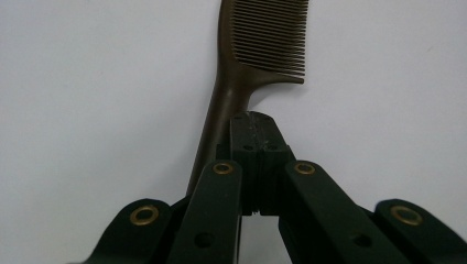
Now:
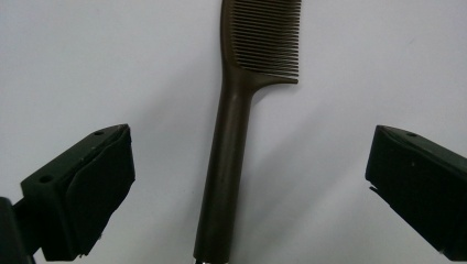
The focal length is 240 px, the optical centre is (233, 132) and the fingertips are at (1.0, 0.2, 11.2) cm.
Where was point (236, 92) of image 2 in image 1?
[232, 87]
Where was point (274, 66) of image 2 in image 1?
[277, 63]
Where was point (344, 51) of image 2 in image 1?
[356, 54]
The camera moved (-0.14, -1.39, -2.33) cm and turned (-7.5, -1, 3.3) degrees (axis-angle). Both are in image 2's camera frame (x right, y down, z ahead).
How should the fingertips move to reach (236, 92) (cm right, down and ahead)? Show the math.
Match in image 1: (232, 87)
Lens distortion: small
Corrected for the turn = (232, 87) rotated by (7.5, 1, -3.3) degrees = (233, 53)
Shift in y = 53 − 92 = -39 px
Pixels from centre = 53 − 132 = -79 px
Depth = (focal length × move down − pixels from centre × move ahead) ÷ shift = (240 × (-1.39) − (-79) × (-2.33)) ÷ (-39) = (-333.6 − 184.07) ÷ (-39) = -517.67 ÷ (-39) = 13.3 cm
Right of the camera = (x − centre x) × depth ÷ focal length = (236 − 233) × 13.3 ÷ 240 = 0.2 cm
Down from the camera = (y − centre y) × depth ÷ focal length = (92 − 132) × 13.3 ÷ 240 = -2.2 cm
From the fingertips = (right, down, depth) − fingertips = (0.2, -2.2, 13.3) − (1.0, 0.2, 11.2) = (-0.8, -2.4, 2.1) cm
Between the fingers? no
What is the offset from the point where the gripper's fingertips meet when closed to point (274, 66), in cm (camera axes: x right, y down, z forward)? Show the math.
Match in image 1: (277, 63)
Lens distortion: small
Corrected for the turn = (277, 63) rotated by (7.5, 1, -3.3) degrees = (278, 24)
Shift in y = 24 − 66 = -42 px
Pixels from centre = 24 − 132 = -108 px
Depth = (focal length × move down − pixels from centre × move ahead) ÷ shift = (240 × (-1.39) − (-108) × (-2.33)) ÷ (-42) = (-333.6 − 251.64) ÷ (-42) = -585.24 ÷ (-42) = 13.9 cm
Right of the camera = (x − centre x) × depth ÷ focal length = (274 − 233) × 13.9 ÷ 240 = 2.4 cm
Down from the camera = (y − centre y) × depth ÷ focal length = (66 − 132) × 13.9 ÷ 240 = -3.8 cm
From the fingertips = (right, down, depth) − fingertips = (2.4, -3.8, 13.9) − (1.0, 0.2, 11.2) = (1.4, -4.0, 2.7) cm
Between the fingers? no
